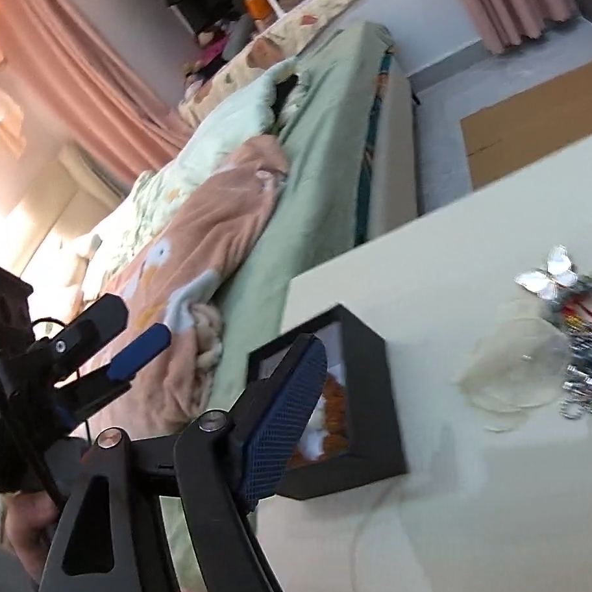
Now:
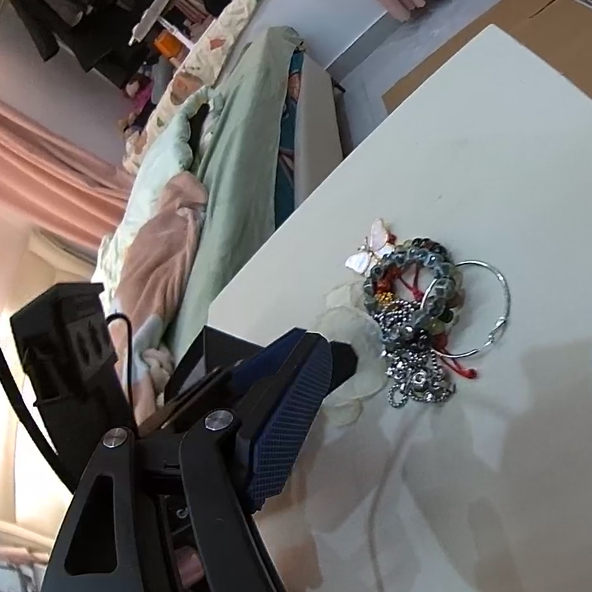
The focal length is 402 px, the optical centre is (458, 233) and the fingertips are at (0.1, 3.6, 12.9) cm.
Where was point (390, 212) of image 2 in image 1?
[568, 242]
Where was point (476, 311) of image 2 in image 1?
out of view
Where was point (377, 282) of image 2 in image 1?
[567, 303]
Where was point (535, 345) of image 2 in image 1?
out of view
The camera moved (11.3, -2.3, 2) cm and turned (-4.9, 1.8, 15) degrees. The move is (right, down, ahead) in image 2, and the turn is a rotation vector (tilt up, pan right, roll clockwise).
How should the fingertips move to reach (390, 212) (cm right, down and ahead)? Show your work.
Same point in image 1: (568, 242)
Lens distortion: small
With the camera's turn undone = (568, 242) rotated by (4.9, -1.8, -15) degrees = (549, 181)
Disparity in x = 549 - 390 = 159 px
Pixels from centre = 549 - 458 = 91 px
Depth = (focal length · move right - pixels from centre · move ahead) / disparity = (402 · 11.3 - 91 · 2) / 159 = (4542.6 - 182) / 159 = 4360.6 / 159 = 27.4 cm
Right of the camera = (x - centre x) · depth / focal length = (390 - 458) · 27.4 / 402 = -4.6 cm
Down from the camera = (y - centre y) · depth / focal length = (212 - 233) · 27.4 / 402 = -1.4 cm
From the fingertips = (right, down, depth) - fingertips = (-4.6, -1.4, 27.4) - (0.1, 3.6, 12.9) = (-4.7, -5.0, 14.5) cm
Between the fingers? no
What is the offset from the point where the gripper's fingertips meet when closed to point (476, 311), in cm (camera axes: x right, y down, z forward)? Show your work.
Same point in image 1: out of view, so can't triangulate
Depth ≈ 19.1 cm
Right of the camera = (x - centre x) · depth / focal length = (476 - 458) · 19.1 / 402 = 0.9 cm
Down from the camera = (y - centre y) · depth / focal length = (311 - 233) · 19.1 / 402 = 3.7 cm
From the fingertips = (right, down, depth) - fingertips = (0.9, 3.7, 19.1) - (0.1, 3.6, 12.9) = (0.8, 0.1, 6.2) cm
Between the fingers? no
